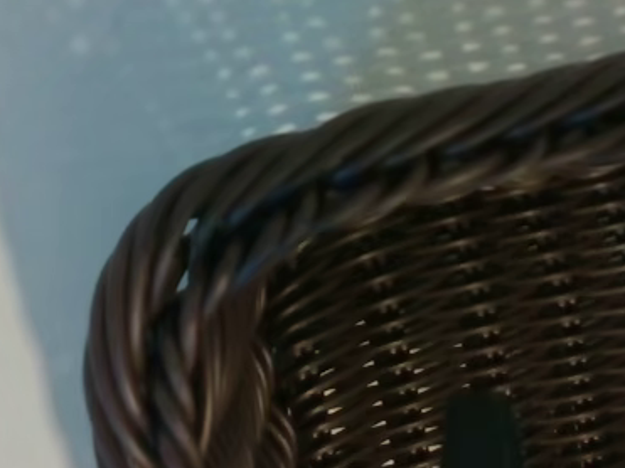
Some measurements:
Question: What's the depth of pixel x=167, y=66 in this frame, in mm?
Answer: 230 millimeters

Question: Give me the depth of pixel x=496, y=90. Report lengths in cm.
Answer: 14.6 centimeters

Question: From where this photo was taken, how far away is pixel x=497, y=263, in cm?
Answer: 25.0 centimeters

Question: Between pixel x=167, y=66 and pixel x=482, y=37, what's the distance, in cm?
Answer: 9.0 centimeters

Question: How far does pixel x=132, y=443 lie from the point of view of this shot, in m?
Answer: 0.148 meters

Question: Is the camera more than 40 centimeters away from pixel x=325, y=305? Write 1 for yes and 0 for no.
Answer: 0

